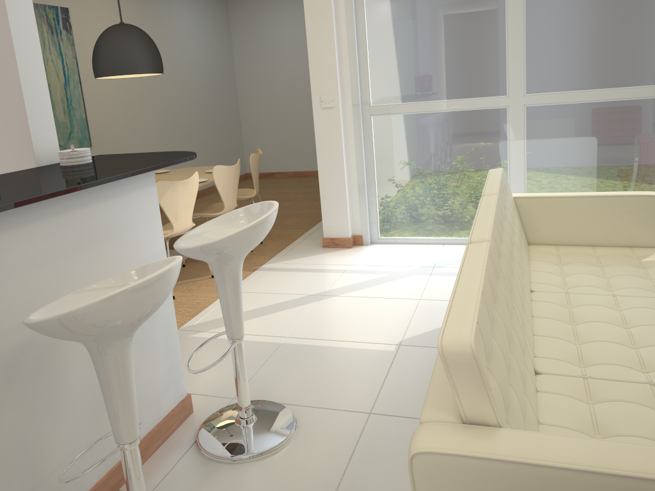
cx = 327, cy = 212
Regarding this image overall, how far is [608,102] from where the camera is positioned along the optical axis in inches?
175

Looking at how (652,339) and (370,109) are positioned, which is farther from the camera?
(370,109)

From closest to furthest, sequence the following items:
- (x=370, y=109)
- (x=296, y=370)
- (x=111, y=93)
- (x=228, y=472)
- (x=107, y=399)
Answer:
1. (x=107, y=399)
2. (x=228, y=472)
3. (x=296, y=370)
4. (x=370, y=109)
5. (x=111, y=93)

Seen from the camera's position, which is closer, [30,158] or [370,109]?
[30,158]

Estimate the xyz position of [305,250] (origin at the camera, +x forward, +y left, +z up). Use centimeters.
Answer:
(526, 21, -36)

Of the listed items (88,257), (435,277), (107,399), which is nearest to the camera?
(107,399)

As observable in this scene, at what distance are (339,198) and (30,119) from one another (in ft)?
9.73

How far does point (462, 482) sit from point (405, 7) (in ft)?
14.1

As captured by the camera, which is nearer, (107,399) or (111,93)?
(107,399)

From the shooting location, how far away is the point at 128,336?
1.64 m

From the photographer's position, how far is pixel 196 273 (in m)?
4.88

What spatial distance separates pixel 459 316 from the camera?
131 centimetres

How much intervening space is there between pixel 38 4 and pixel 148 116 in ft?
6.52

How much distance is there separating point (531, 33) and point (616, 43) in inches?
24.7

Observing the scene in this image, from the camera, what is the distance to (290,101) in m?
9.54

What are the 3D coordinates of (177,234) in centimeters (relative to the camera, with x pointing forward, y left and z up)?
(438, 116, -18)

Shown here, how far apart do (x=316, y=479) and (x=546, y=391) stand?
94 cm

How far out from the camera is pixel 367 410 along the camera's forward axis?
260 centimetres

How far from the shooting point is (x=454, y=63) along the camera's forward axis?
15.5 feet

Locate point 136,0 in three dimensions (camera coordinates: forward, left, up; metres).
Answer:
(7.23, 2.44, 2.70)

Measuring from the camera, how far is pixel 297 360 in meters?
3.14

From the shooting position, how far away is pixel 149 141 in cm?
747

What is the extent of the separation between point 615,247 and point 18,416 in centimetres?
301
